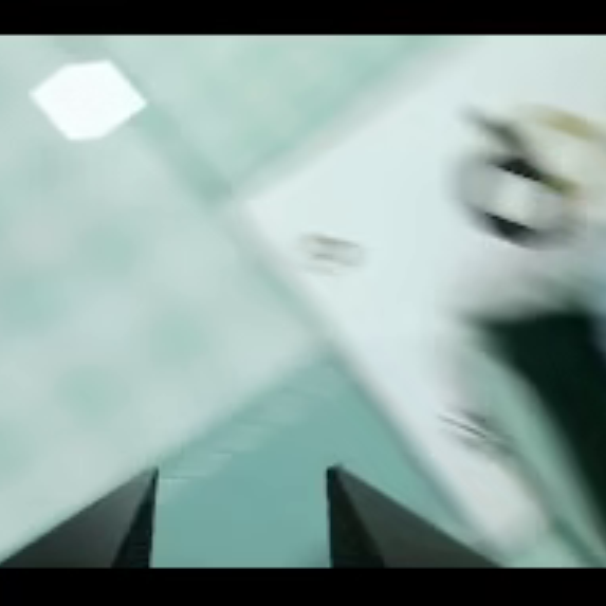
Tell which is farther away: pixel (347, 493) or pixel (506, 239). Pixel (506, 239).
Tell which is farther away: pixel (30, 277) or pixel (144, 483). Pixel (30, 277).
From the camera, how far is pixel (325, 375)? 500 mm.
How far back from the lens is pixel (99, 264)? 516 mm.
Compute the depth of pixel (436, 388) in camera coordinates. 476 mm.
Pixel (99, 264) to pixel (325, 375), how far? 180 mm.
